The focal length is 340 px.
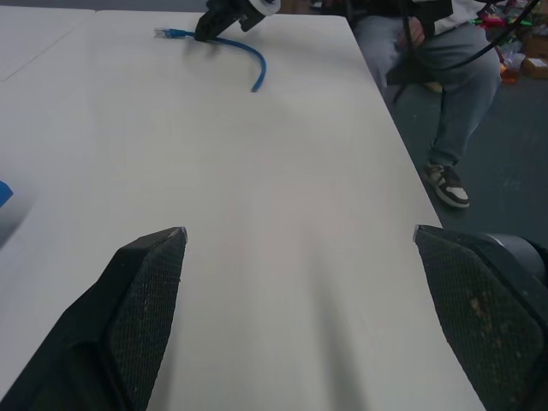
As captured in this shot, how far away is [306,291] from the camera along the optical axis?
7.13 inches

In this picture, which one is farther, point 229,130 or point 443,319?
point 229,130

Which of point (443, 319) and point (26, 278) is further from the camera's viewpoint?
point (26, 278)

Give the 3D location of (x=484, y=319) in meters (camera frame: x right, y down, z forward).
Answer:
(0.044, 0.024, 0.070)

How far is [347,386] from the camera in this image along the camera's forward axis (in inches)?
5.87

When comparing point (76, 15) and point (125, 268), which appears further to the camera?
point (76, 15)

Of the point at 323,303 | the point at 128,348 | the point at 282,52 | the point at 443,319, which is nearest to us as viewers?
the point at 128,348

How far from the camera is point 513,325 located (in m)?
0.062

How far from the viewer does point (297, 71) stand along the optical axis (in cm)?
37.7

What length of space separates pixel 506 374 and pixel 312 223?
154mm

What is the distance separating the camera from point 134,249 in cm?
7.8

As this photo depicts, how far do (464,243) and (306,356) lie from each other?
0.105 m

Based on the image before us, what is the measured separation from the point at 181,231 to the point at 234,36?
409 millimetres

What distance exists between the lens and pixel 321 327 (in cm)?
16.8

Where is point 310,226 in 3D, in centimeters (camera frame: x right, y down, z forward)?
(2.3, 1.2, 21.4)

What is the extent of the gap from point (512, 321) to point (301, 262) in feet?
0.442

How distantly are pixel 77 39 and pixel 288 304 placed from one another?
0.440m

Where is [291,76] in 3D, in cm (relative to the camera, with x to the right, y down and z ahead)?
(1.9, -14.2, 36.6)

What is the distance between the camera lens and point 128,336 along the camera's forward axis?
63mm

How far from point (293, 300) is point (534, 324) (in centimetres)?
12.7

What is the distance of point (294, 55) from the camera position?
0.405 m

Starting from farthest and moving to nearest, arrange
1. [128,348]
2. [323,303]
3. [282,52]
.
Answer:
1. [282,52]
2. [323,303]
3. [128,348]

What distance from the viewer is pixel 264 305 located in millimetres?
173
